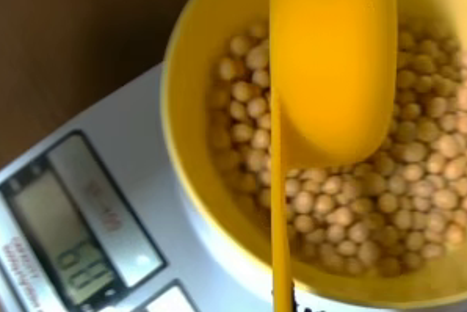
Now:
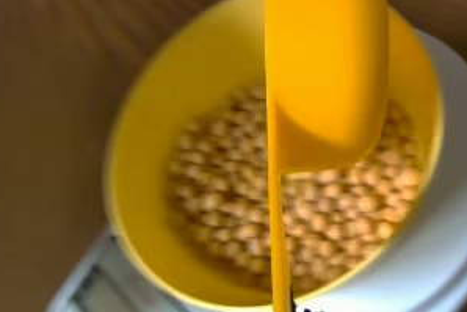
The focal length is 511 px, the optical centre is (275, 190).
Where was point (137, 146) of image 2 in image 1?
[186, 37]
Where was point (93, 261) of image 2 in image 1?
[41, 152]
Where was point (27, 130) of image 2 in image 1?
out of view
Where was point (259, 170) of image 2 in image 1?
hidden
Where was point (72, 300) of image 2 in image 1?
out of view
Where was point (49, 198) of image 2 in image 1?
out of view
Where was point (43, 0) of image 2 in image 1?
out of view
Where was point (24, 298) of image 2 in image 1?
out of view
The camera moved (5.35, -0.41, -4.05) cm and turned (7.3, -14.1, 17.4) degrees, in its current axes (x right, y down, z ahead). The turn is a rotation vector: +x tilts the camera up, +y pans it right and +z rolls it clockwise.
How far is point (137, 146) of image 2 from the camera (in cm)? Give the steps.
Match in image 1: (186, 37)
Lens distortion: small
Corrected for the turn = (186, 37) rotated by (-7.3, 14.1, -17.4) degrees = (282, 121)
Parallax in x = 282 - 137 = 145 px
Pixels from centre = 282 - 275 = 7 px
Depth = (focal length · move right - pixels from centre · move ahead) / parallax = (511 · 5.35 - 7 · (-4.05)) / 145 = (2733.85 - (-28.35)) / 145 = 2762.2 / 145 = 19.0 cm
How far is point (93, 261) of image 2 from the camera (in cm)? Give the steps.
Match in image 1: (41, 152)
Lens distortion: small
Corrected for the turn = (41, 152) rotated by (-7.3, 14.1, -17.4) degrees = (187, 266)
Parallax in x = 187 - 93 = 94 px
Pixels from centre = 187 - 275 = -88 px
Depth = (focal length · move right - pixels from centre · move ahead) / parallax = (511 · 5.35 - (-88) · (-4.05)) / 94 = (2733.85 - 356.4) / 94 = 2377.45 / 94 = 25.3 cm
